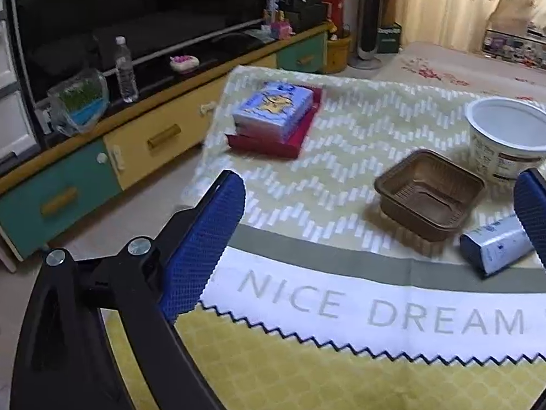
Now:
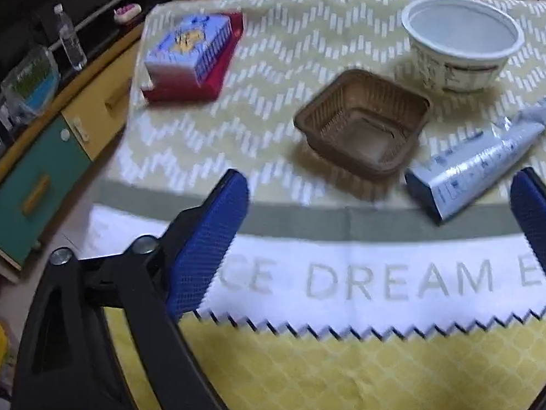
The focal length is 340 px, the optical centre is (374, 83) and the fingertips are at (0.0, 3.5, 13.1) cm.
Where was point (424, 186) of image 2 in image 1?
[475, 246]
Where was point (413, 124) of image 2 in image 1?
[468, 200]
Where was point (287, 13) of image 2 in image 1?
[363, 97]
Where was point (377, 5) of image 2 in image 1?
[441, 100]
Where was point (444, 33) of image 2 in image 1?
[499, 128]
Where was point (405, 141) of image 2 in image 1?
[460, 213]
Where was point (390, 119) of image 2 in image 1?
[448, 195]
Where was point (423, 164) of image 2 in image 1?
[475, 230]
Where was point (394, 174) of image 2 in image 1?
[450, 236]
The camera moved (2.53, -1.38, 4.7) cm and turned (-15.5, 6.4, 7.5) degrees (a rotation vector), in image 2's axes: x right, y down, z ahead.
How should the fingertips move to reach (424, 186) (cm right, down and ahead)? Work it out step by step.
In image 1: (475, 246)
Lens distortion: too large to triangulate
Depth ≈ 17.6 cm
Right of the camera ≈ 2.7 cm
Down from the camera ≈ 5.6 cm
Offset = (right, down, depth) - fingertips = (2.7, 5.6, 17.6) - (0.0, 3.5, 13.1) = (2.7, 2.1, 4.5) cm
Between the fingers? no
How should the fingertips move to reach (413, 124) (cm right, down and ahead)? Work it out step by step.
In image 1: (468, 200)
Lens distortion: too large to triangulate
Depth ≈ 21.2 cm
Right of the camera = (x - centre x) · depth / focal length = (413 - 374) · 21.2 / 340 = 2.4 cm
Down from the camera = (y - centre y) · depth / focal length = (124 - 83) · 21.2 / 340 = 2.6 cm
Offset = (right, down, depth) - fingertips = (2.4, 2.6, 21.2) - (0.0, 3.5, 13.1) = (2.4, -0.9, 8.1) cm
Between the fingers? no
